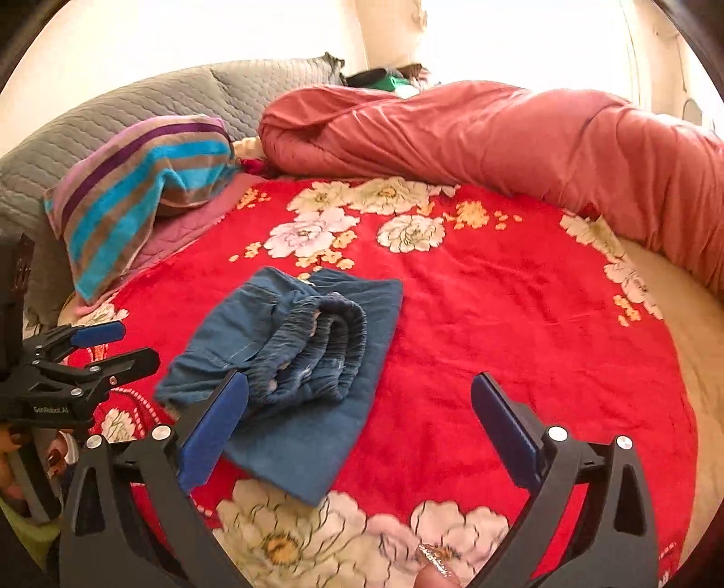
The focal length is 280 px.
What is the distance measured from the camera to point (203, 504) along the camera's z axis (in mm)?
149

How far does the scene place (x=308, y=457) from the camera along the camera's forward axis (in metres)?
0.168

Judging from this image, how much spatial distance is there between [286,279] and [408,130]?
477 millimetres

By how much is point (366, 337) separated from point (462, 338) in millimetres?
96

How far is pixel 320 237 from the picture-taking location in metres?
0.444

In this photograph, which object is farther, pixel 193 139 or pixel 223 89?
pixel 223 89

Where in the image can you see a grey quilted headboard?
(135, 105)

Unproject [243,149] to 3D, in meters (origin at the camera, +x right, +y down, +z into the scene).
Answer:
(-0.441, -0.561, 0.883)

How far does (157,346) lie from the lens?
303 mm

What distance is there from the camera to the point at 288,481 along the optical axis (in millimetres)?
148

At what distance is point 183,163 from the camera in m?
0.542

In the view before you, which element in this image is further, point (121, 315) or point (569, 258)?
point (121, 315)

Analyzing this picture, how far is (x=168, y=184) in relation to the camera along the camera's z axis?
0.508 m

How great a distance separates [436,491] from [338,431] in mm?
85

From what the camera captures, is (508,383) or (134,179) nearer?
(508,383)

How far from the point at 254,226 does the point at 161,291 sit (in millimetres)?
234

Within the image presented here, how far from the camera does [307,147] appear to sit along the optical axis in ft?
2.356

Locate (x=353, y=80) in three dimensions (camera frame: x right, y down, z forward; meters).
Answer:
(-0.044, -1.540, 1.532)
